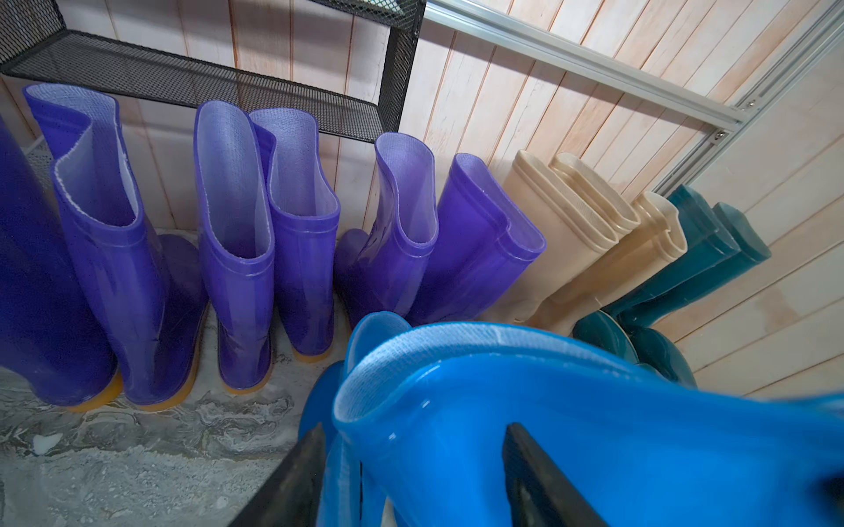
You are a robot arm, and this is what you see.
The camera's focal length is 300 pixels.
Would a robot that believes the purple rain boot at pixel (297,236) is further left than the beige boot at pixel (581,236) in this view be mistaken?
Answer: no
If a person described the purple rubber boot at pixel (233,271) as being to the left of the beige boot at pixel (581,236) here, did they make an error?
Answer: no
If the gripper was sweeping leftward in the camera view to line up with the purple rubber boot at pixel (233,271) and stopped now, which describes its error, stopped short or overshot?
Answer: stopped short
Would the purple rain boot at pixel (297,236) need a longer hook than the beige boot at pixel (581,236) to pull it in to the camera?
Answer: no
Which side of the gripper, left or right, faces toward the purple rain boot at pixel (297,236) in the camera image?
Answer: left
